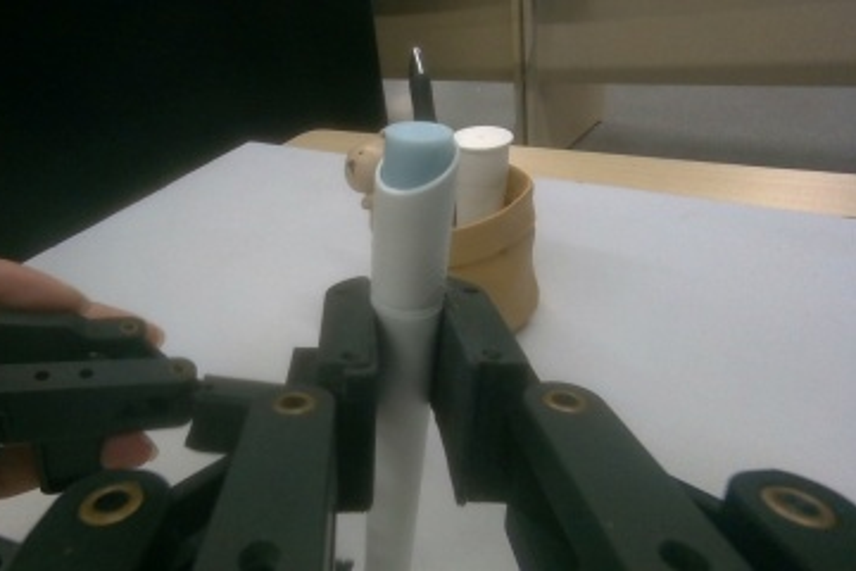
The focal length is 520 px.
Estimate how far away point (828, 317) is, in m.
0.231
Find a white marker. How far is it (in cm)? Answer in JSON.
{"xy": [414, 182], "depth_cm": 7.3}
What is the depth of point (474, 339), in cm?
7.7
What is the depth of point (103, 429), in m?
0.138
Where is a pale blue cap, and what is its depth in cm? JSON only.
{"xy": [422, 148], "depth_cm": 7.1}
